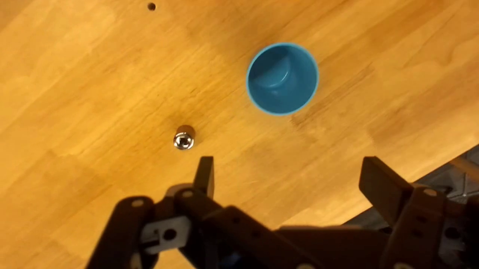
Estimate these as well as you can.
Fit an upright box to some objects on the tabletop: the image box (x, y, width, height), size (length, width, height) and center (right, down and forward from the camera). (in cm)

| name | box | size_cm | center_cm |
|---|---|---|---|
| silver metal socket | [174, 125, 21, 25] | [2.5, 2.4, 3.0] | [-7.4, 0.2, 37.7] |
| blue plastic cup | [246, 43, 73, 73] | [7.8, 6.4, 7.4] | [4.9, -6.9, 33.2] |

